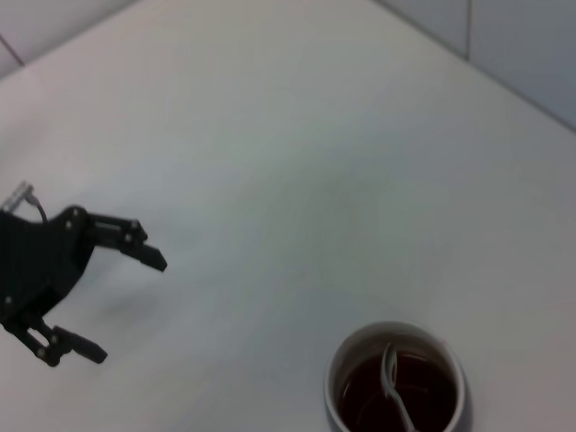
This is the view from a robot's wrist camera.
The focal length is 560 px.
Q: Guess how far the surface at (428, 253) is from the lens. [cm] A rough figure will do.
A: About 45 cm.
Q: I want to know how far the surface at (551, 158) is from the camera. [cm] A rough figure will do.
A: About 47 cm.
Q: Compute the depth of the surface at (375, 116) in camera coordinates. [cm] A rough figure will do.
A: About 55 cm.
Q: How much is the distance from the surface at (375, 116) to the surface at (491, 29)? [cm] A rough figure will do.
A: About 13 cm.
